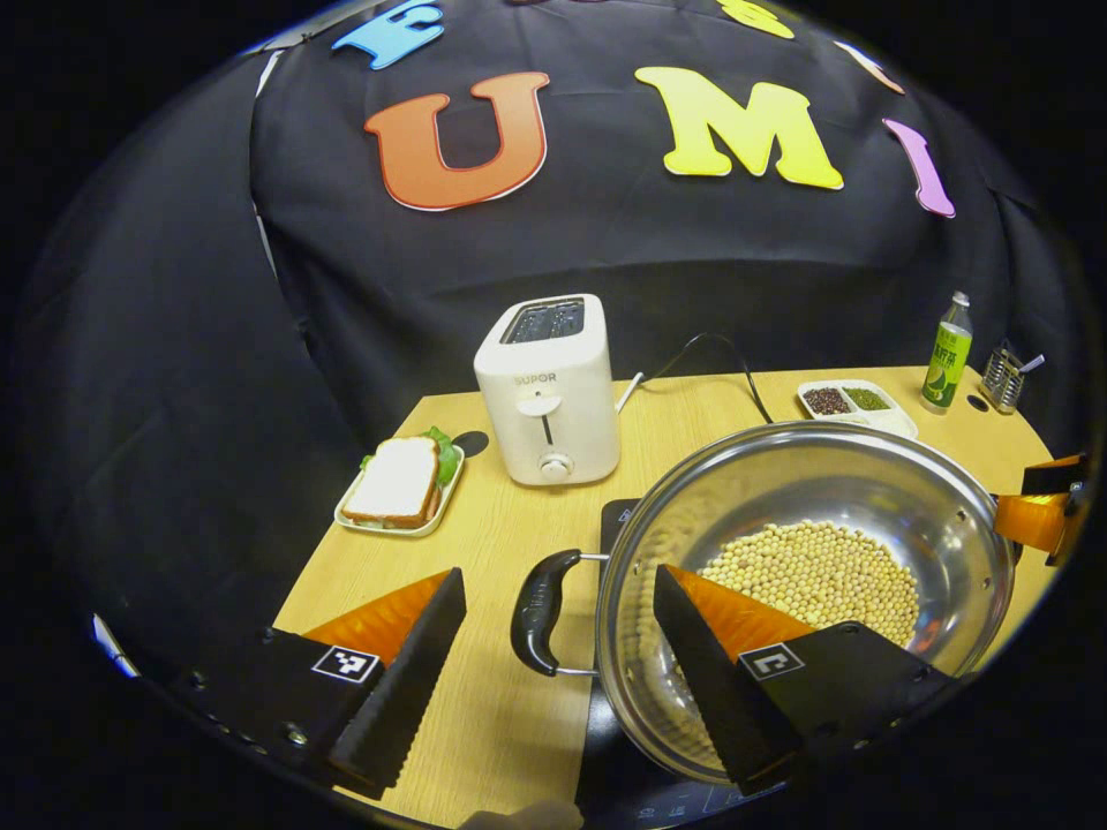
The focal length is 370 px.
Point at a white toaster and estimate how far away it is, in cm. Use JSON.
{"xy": [540, 364], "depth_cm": 29.1}
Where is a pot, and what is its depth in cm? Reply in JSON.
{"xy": [848, 474], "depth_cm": 20.3}
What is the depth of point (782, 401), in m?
0.44
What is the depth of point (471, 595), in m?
0.27
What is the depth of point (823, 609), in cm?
16.0
